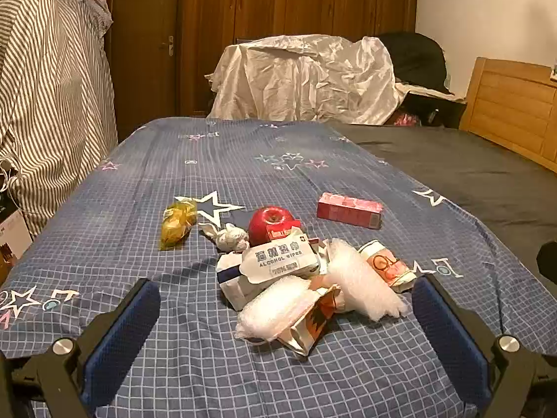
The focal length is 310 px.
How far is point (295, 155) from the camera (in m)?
0.977
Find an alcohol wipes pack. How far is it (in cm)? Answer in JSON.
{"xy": [280, 260], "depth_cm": 37.4}
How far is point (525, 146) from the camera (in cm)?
126.7
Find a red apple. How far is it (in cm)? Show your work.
Pixel: (267, 223)
Edge pixels: (249, 237), (282, 208)
Size in the image = √((282 − 249)² + (237 − 208)²) = 44 px
True size ≈ 7.2 cm
Depth = focal length × true size / size in the image = 310 × 7.2 / 44 = 50.7 cm
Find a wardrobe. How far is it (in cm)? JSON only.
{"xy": [300, 4], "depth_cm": 194.2}
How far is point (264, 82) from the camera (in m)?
1.651
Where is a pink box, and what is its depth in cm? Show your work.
Pixel: (349, 209)
Edge pixels: (317, 204), (381, 217)
Size in the image = √((381 − 317)² + (217 − 204)²) = 65 px
True size ≈ 13.2 cm
Depth = focal length × true size / size in the image = 310 × 13.2 / 65 = 63.0 cm
